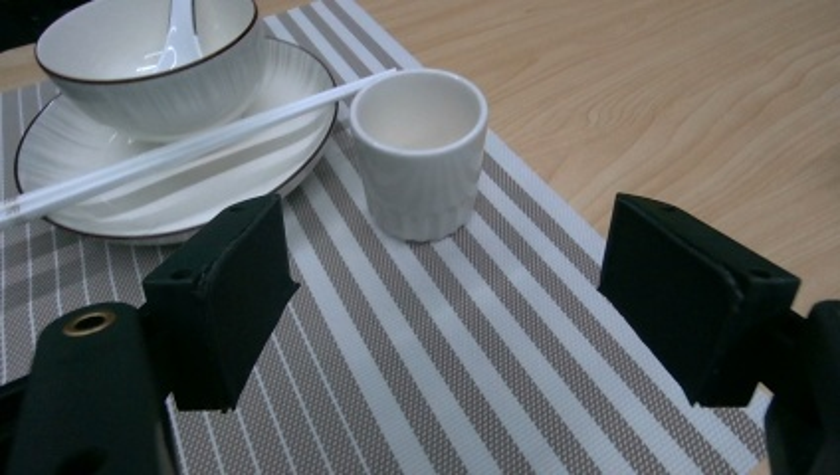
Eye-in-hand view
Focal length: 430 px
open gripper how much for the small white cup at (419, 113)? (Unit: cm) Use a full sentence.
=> From the image, the width of the small white cup at (419, 113) is estimated at 5.6 cm.
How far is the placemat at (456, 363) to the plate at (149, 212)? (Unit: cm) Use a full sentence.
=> Taking depth into account, the placemat at (456, 363) and the plate at (149, 212) are 19.3 cm apart.
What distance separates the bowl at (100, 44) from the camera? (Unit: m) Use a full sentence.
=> The depth of the bowl at (100, 44) is 0.257 m.
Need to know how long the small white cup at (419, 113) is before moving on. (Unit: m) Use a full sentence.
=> At full length, the small white cup at (419, 113) measures close to 0.086 m.
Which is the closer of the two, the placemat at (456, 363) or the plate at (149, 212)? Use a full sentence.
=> Between the placemat at (456, 363) and the plate at (149, 212), the one closer to the camera is the placemat.
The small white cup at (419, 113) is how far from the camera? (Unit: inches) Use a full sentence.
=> The distance from the camera to the small white cup at (419, 113) is 9.0 in.
